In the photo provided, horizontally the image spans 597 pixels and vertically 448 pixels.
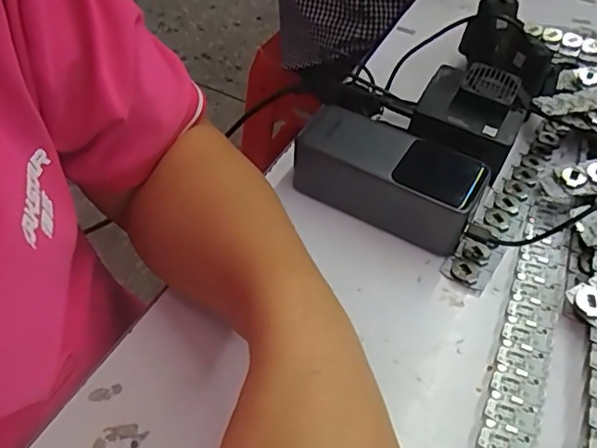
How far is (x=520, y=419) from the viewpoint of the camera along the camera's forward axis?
31.0 cm

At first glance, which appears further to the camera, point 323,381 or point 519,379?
point 519,379

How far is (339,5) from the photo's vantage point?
2.671 ft

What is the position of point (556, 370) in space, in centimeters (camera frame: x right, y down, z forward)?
(15.3, 8.7, 33.3)

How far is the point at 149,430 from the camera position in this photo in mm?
305

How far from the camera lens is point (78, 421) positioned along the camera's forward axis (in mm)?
306

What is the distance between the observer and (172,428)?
0.306m

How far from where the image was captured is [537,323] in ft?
1.150

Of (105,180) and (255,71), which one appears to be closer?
(105,180)

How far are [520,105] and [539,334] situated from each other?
0.605ft

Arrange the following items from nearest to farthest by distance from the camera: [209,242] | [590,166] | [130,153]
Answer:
1. [209,242]
2. [130,153]
3. [590,166]

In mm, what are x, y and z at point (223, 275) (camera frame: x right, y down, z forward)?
(-36, 25, 273)

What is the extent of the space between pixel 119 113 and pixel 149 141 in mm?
37

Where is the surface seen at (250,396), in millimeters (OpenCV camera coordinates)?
(-19, 68, 219)

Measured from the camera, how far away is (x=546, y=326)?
1.146 ft

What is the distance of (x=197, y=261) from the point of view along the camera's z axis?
0.982 feet

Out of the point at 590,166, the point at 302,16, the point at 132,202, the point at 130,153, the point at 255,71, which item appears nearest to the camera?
the point at 130,153

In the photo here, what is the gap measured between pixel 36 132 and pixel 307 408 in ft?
0.602

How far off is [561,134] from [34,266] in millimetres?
404

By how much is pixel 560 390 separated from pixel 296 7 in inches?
26.88

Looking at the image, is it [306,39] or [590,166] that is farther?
[306,39]

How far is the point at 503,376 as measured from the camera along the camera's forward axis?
329mm

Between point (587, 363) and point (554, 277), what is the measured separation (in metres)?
0.063
